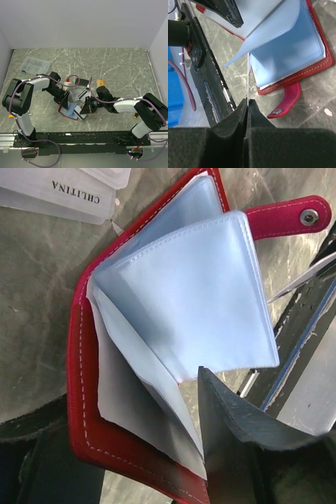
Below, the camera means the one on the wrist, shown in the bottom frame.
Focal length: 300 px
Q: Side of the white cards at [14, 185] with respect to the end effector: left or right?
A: left
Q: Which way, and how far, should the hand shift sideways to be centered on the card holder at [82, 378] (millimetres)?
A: left: 22 mm
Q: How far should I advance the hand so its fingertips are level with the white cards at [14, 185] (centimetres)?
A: 1.3 cm
